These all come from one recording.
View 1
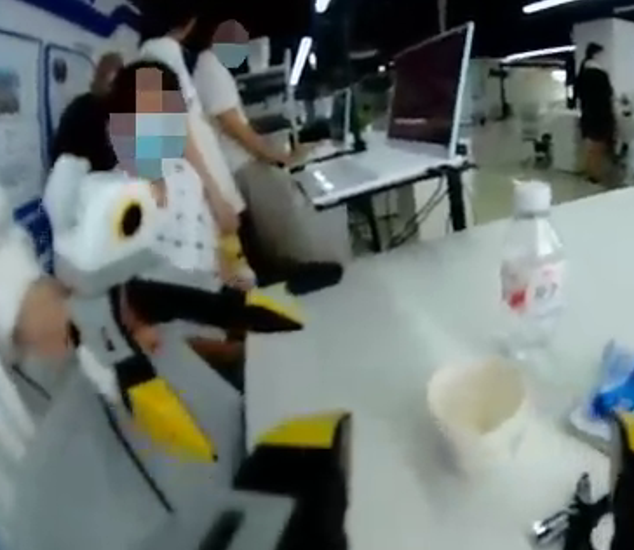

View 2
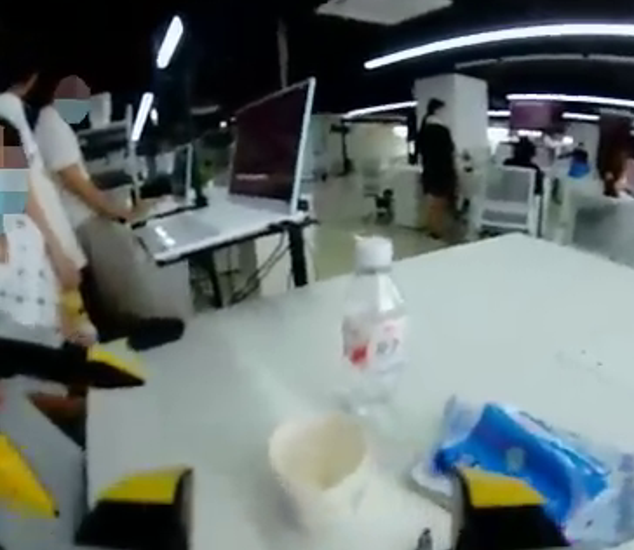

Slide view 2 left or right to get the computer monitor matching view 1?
right
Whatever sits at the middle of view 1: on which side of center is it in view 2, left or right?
left
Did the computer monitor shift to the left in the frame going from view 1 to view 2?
yes
